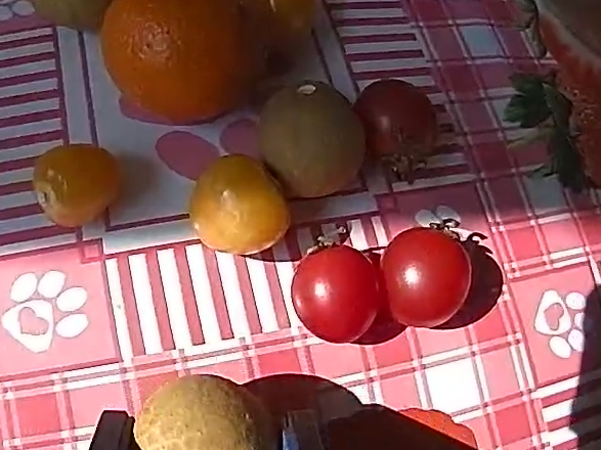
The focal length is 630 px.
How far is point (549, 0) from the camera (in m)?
0.171
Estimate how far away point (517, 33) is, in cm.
17.8
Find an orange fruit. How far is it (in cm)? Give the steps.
Position in the image: (180, 51)
Opposite edges: (107, 70), (245, 23)
Apparent size = sqrt((245 - 107)^2 + (70 - 23)^2) = 146 px
True size: about 3.3 cm
Distance from the camera = focal length * true size / apparent size = 630 * 3.3 / 146 = 14.2 cm
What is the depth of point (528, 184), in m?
0.160
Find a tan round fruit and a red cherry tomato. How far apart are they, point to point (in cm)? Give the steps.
Tan round fruit: pixel (311, 134), depth: about 13.4 cm
Red cherry tomato: pixel (425, 264), depth: about 13.1 cm
Offset in the image plane: about 3.7 cm
Depth offset = 13.4 - 13.1 = 0.3 cm
Straight-line distance = sqrt(offset in the image plane^2 + depth offset^2) = sqrt(3.7^2 + 0.3^2) = 3.7 cm
